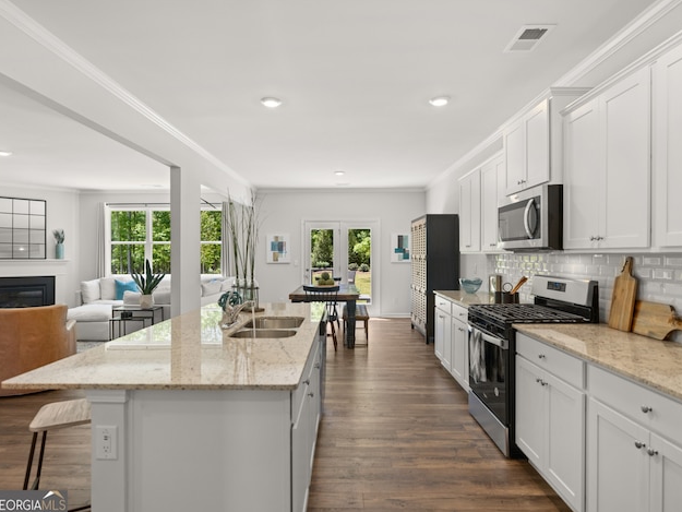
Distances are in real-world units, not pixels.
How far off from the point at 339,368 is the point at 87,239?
669cm

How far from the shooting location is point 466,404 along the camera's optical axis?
12.0 ft

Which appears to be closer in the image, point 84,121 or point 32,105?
point 84,121

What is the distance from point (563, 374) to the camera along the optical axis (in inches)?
81.0

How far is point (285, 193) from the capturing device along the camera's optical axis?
851 cm

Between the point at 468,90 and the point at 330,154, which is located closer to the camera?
the point at 468,90

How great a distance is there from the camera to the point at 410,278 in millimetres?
8441

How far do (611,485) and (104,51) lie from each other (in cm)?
362

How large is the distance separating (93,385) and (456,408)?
2.91 meters

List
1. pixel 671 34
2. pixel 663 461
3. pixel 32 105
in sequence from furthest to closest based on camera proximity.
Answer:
pixel 32 105, pixel 671 34, pixel 663 461

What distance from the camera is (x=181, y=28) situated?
2.43 metres

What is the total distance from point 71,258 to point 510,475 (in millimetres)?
8856

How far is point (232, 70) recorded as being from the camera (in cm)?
300

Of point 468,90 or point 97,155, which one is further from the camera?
point 97,155

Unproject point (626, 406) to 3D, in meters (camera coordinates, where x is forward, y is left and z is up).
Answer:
(1.62, -1.11, -0.58)

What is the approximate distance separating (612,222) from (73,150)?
5875mm

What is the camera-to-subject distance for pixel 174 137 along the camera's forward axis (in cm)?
444

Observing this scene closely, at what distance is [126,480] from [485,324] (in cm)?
238

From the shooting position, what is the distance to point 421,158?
5850mm

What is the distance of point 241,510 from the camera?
154 centimetres

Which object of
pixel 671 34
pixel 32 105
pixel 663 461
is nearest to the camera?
pixel 663 461

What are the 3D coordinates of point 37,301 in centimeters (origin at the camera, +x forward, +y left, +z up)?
(771, 564, -85)

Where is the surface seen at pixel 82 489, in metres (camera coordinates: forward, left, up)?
(2.36, 1.47, -1.32)
